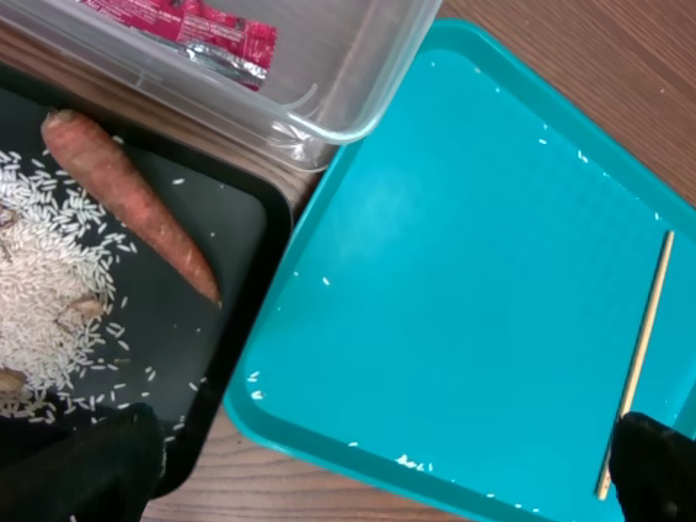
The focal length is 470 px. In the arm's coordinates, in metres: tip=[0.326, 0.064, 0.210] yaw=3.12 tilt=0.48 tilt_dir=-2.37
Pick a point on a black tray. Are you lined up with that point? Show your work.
Black tray: pixel (188, 336)
Where the gripper would land: (272, 280)
Error right in the image: about -0.050 m
Error up in the image: about -0.034 m
Image right, in the arm's axes = (cos(yaw), sin(yaw)) = (cos(3.12), sin(3.12)) = (-1.000, 0.022)
Image up, in the arm's axes = (-sin(yaw), cos(yaw)) = (-0.022, -1.000)
Move = error right * image right + error up * image up = -0.050 * (-1.000, 0.022) + (-0.034) * (-0.022, -1.000) = (0.051, 0.033) m
New position = tip + move = (0.326, 0.064) + (0.051, 0.033) = (0.377, 0.097) m
Distance to move = sqrt(0.051^2 + 0.033^2) = 0.061 m
Lined up (within 0.02 m)? 0.061 >= 0.02, so no
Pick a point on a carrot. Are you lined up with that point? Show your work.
Carrot: pixel (85, 150)
Where the gripper would land: (272, 280)
Error right in the image: about -0.092 m
Error up in the image: about 0.072 m
Image right, in the arm's axes = (cos(yaw), sin(yaw)) = (cos(3.12), sin(3.12)) = (-1.000, 0.022)
Image up, in the arm's axes = (-sin(yaw), cos(yaw)) = (-0.022, -1.000)
Move = error right * image right + error up * image up = -0.092 * (-1.000, 0.022) + 0.072 * (-0.022, -1.000) = (0.090, -0.074) m
New position = tip + move = (0.326, 0.064) + (0.090, -0.074) = (0.416, -0.010) m
Distance to move = sqrt(0.090^2 + (-0.074)^2) = 0.117 m
Lined up (within 0.02 m)? 0.117 >= 0.02, so no
